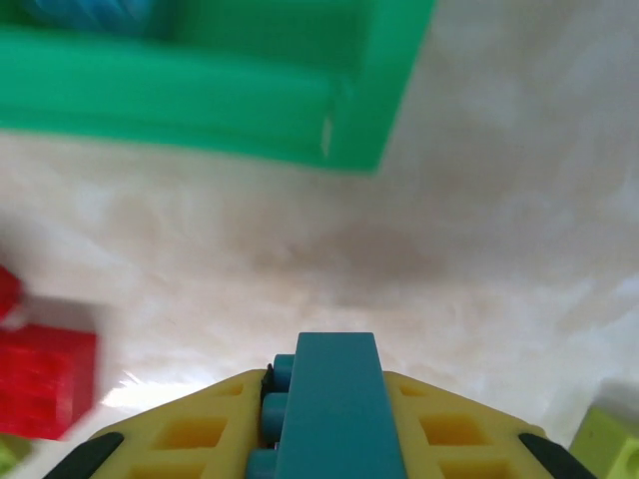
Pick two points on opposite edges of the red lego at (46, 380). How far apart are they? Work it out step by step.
Physical span: about 3.8 cm
Endpoints: (44, 438), (49, 326)
Span in the image = sqrt((49 - 44)^2 + (438 - 326)^2) = 112 px
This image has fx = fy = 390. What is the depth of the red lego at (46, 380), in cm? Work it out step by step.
Distance from the camera = focal length * physical span / span in the image = 390 * 3.8 / 112 = 13.2 cm
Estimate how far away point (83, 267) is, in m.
0.14
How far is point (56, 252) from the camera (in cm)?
14.3
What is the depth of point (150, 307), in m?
0.14
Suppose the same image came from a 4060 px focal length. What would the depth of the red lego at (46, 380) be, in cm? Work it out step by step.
Distance from the camera = focal length * physical span / span in the image = 4060 * 3.8 / 112 = 137.8 cm
